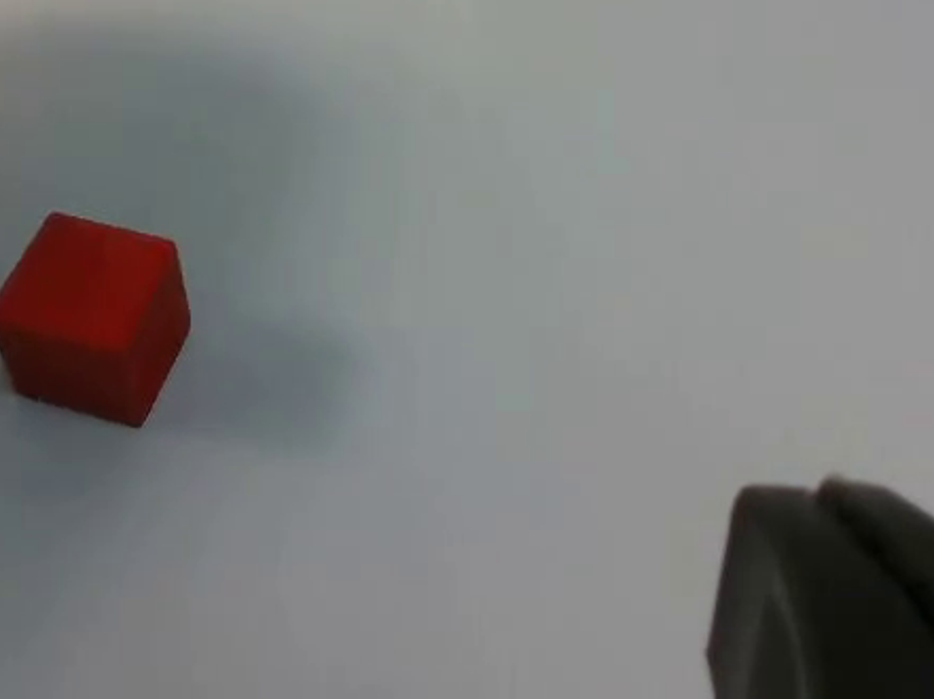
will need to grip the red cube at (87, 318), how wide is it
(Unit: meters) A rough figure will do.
0.07 m
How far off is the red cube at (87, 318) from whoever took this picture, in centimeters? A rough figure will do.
43 cm
